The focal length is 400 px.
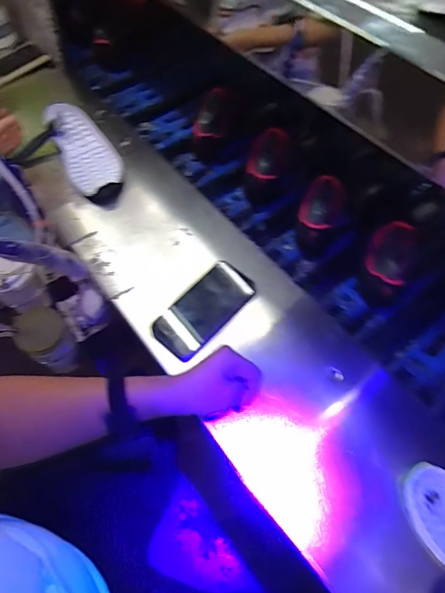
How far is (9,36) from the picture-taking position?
1018mm

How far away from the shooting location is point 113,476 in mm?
590

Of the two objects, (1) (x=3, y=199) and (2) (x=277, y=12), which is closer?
(1) (x=3, y=199)

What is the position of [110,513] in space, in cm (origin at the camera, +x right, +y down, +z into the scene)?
(-16.6, 32.0, 59.0)

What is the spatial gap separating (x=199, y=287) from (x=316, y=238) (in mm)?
250

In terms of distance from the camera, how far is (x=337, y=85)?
818 mm

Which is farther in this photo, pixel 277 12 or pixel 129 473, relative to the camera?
pixel 277 12

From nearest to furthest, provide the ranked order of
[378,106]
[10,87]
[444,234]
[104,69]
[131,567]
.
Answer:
1. [131,567]
2. [444,234]
3. [378,106]
4. [10,87]
5. [104,69]

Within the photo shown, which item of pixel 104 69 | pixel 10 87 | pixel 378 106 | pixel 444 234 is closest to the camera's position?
pixel 444 234

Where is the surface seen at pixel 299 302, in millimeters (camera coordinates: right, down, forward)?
(120, 10, 622)

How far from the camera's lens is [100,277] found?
64.3 cm

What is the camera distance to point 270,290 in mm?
626

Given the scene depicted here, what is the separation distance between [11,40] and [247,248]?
0.895 m

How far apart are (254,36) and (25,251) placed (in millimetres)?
779

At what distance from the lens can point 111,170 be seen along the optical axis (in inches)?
29.97

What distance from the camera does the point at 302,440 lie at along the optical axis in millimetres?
908

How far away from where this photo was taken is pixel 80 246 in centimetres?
67.7

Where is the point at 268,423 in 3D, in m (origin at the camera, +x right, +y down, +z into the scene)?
(0.109, 0.303, 0.947)

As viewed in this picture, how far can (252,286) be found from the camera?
63.2cm

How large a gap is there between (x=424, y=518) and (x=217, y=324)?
1.136ft

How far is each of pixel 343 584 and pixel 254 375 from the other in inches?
10.74

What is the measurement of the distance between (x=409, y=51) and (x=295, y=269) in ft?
1.237

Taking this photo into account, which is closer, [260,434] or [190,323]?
[190,323]
